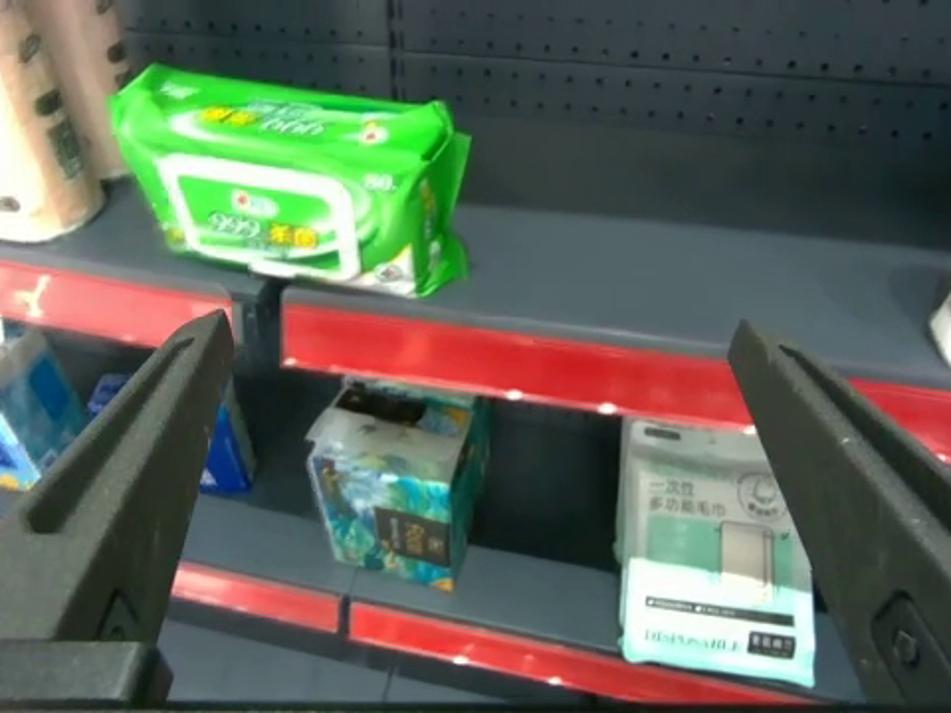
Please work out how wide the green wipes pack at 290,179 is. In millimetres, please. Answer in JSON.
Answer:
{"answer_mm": 109}
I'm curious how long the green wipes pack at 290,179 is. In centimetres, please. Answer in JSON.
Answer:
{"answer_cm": 19.1}
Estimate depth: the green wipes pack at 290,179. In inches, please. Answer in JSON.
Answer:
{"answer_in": 13.7}
